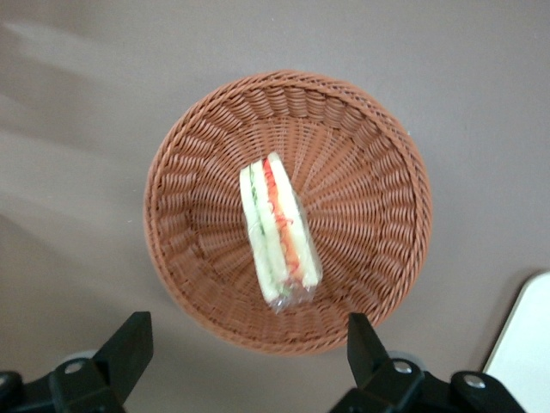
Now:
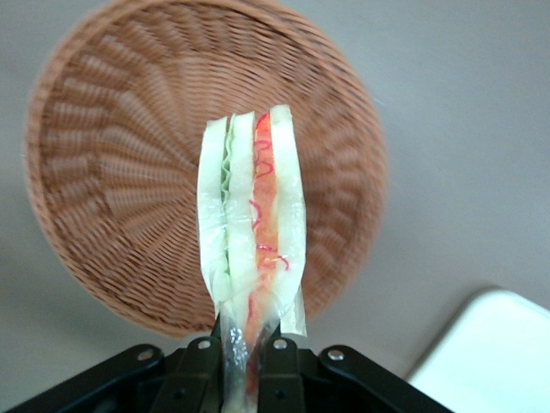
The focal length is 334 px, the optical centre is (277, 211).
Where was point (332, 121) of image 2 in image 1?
[375, 153]
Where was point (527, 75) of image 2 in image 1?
[522, 92]
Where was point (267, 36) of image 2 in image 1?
[319, 100]
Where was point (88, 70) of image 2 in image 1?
[187, 146]
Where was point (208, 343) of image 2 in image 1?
on the gripper
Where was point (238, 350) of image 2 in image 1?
moved
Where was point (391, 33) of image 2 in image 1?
[407, 80]
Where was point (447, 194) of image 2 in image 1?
[479, 197]
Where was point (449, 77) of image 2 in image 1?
[459, 105]
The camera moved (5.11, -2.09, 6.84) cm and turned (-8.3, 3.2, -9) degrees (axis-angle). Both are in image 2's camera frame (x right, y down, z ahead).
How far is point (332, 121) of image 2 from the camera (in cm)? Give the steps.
In image 1: (375, 153)
Lens distortion: small
With the camera's turn undone = (375, 153) rotated by (8.3, -3.2, 9) degrees = (370, 118)
Shift in x = 370 - 332 = 38 px
Pixels from centre = 370 - 277 = 93 px
Depth = (focal length * move right - pixels from centre * move ahead) / shift = (334 * 5.11 - 93 * 6.84) / 38 = (1706.74 - 636.12) / 38 = 1070.62 / 38 = 28.2 cm
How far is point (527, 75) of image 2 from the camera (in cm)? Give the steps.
In image 1: (522, 92)
Lens distortion: small
With the camera's turn undone = (522, 92) rotated by (8.3, -3.2, 9) degrees = (526, 81)
Shift in y = 81 - 75 = 6 px, too small to triangulate
Depth by eye ~ 28.4 cm
